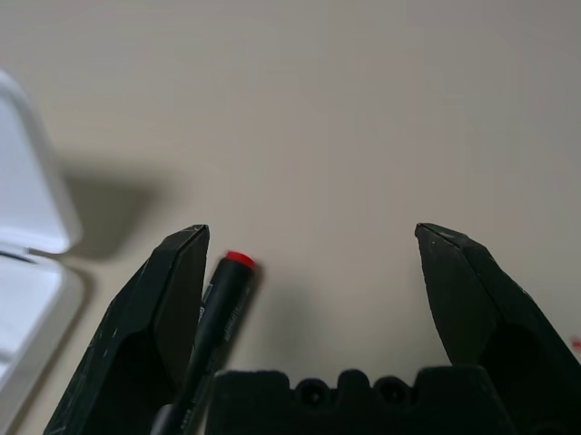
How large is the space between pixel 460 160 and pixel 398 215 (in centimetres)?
5.7

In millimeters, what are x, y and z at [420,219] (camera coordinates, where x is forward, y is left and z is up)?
(189, -72, -1)

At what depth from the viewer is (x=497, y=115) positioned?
22.9 centimetres

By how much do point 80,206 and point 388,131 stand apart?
0.20 m

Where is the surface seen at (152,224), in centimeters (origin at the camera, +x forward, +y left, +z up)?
(20.1, 7.4, -0.4)

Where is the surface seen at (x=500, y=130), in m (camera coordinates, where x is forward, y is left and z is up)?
(0.222, -0.135, 0.054)

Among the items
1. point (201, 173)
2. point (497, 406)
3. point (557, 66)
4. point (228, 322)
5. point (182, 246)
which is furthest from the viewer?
point (557, 66)

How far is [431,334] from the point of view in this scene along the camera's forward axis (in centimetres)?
15.6

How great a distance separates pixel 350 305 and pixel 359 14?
0.876 ft

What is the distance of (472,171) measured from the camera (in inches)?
8.08

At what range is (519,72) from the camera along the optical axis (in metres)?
0.25

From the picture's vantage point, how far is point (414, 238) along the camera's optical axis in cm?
18.3

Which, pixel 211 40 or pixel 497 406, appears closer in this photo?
pixel 497 406

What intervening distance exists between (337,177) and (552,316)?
123 millimetres

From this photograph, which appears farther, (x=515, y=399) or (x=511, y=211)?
(x=511, y=211)

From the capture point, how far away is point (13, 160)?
0.15 m

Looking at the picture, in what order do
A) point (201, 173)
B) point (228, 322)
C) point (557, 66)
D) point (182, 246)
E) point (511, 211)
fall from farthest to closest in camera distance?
point (557, 66) → point (201, 173) → point (511, 211) → point (228, 322) → point (182, 246)

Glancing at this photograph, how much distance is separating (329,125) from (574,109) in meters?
0.16

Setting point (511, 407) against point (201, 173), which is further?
point (201, 173)

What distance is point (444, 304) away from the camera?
3.96 inches

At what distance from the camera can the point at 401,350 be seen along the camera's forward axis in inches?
6.04

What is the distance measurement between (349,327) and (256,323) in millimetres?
43

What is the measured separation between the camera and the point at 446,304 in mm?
99
